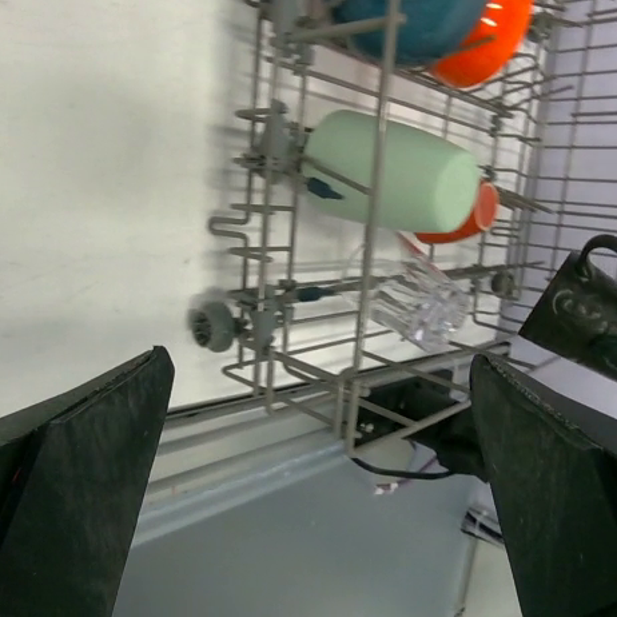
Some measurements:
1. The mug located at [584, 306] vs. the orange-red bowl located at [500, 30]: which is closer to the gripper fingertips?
The mug.
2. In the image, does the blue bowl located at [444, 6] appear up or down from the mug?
Up.
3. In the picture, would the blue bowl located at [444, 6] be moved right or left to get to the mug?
Right.
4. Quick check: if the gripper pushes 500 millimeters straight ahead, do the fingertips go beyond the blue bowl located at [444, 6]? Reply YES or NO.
YES.
